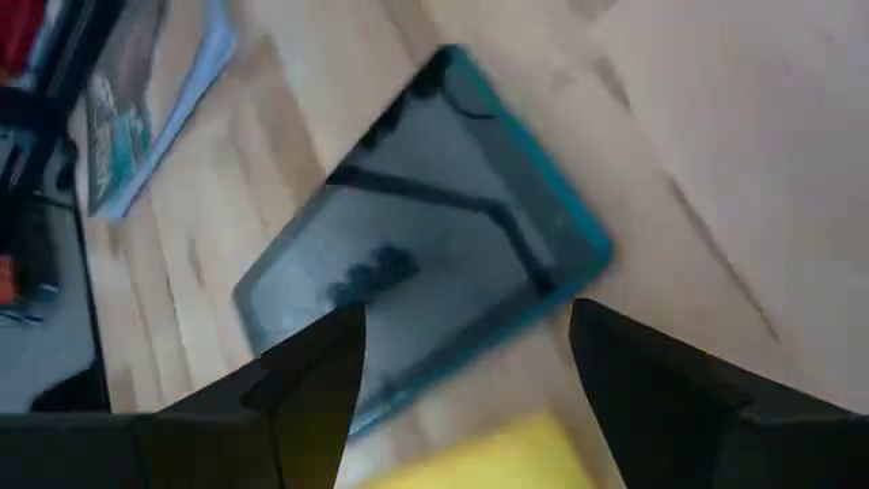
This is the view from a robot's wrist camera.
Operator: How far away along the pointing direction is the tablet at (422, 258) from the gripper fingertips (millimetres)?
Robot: 72 millimetres
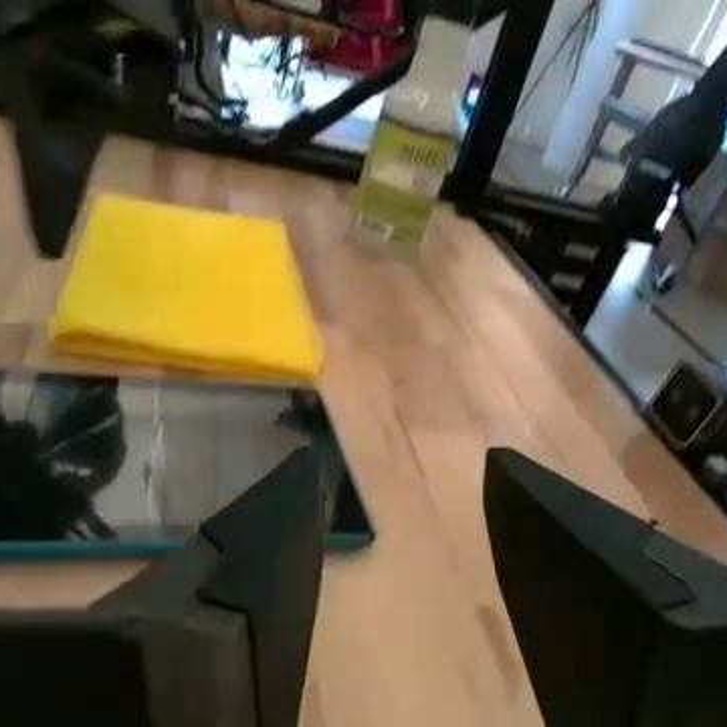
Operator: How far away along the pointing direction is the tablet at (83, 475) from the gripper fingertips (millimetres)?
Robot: 150 millimetres
